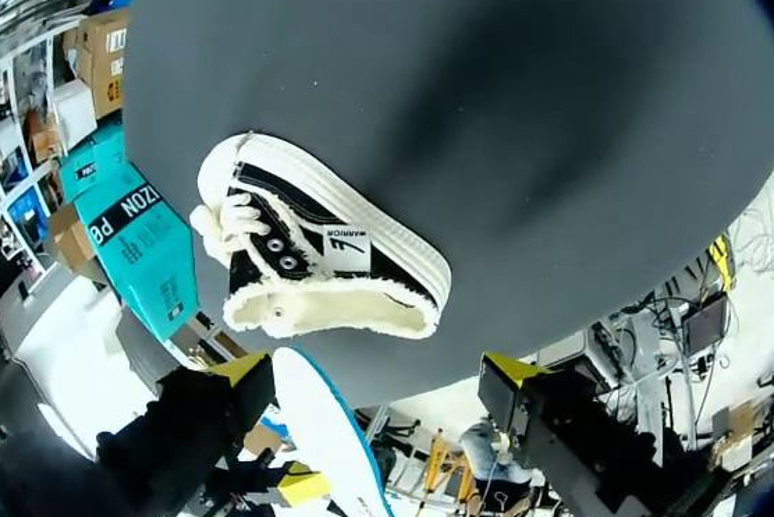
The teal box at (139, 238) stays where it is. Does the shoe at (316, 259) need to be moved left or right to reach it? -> left
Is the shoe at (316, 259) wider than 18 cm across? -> No
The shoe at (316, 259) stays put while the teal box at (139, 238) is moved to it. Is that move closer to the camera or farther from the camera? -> closer
